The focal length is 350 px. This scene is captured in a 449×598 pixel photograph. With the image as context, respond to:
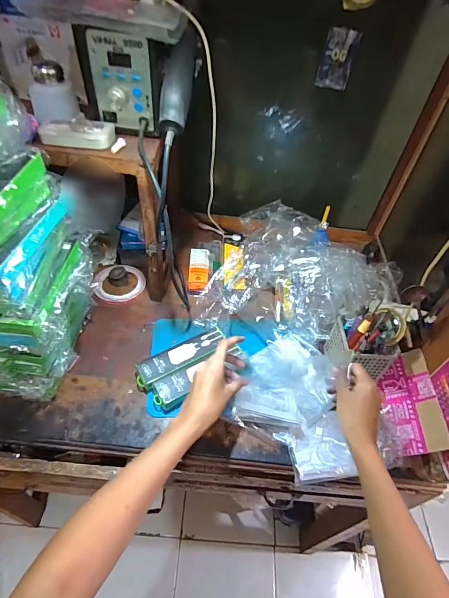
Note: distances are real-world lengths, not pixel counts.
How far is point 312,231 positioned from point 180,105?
0.361 metres

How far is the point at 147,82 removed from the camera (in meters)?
0.476

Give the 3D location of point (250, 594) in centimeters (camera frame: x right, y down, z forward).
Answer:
(7.5, 85.1, 101.8)

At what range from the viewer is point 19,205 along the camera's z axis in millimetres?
392

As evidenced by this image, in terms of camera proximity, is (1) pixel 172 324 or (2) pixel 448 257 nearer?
(2) pixel 448 257

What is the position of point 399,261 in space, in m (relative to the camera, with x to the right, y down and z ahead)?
(0.441, -0.095, 0.888)

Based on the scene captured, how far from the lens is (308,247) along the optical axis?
70.1 cm

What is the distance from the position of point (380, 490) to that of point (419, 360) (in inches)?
11.15

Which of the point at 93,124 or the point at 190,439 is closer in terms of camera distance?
the point at 190,439

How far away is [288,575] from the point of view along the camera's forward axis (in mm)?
1040

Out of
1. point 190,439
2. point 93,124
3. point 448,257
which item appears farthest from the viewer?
point 448,257

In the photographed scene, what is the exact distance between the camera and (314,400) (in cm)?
57.7

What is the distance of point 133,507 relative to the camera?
0.358 meters

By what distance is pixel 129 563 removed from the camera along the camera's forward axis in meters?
1.009

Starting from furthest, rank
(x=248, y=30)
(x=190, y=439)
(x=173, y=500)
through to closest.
(x=173, y=500) > (x=248, y=30) > (x=190, y=439)

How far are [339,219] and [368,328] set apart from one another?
415 millimetres

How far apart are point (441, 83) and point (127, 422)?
30.29 inches

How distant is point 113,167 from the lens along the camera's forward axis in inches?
19.30

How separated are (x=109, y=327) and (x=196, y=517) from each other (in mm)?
794

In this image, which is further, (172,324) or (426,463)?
(172,324)

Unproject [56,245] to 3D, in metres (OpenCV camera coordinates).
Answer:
(-0.225, -0.072, 0.473)

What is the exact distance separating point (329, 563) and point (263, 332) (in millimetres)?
860

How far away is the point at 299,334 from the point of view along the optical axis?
2.094 feet
